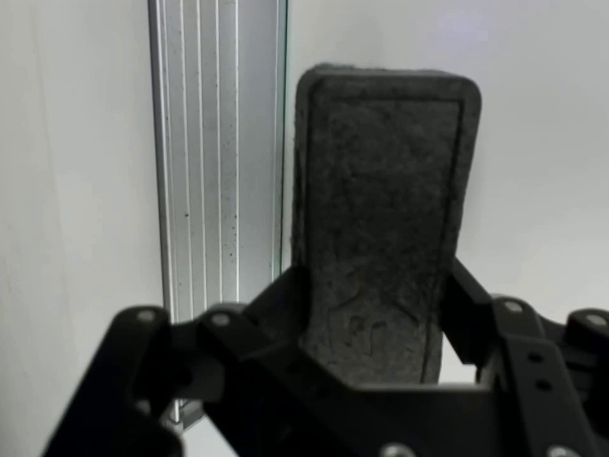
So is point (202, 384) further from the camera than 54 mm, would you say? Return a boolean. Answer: True
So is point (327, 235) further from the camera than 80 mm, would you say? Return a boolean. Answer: True
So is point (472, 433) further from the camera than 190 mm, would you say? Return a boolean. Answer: False
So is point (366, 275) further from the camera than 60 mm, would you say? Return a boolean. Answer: True
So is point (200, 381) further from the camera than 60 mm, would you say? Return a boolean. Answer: True
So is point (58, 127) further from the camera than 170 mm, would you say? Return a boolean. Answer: True
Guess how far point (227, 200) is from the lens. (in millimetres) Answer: 279 mm.
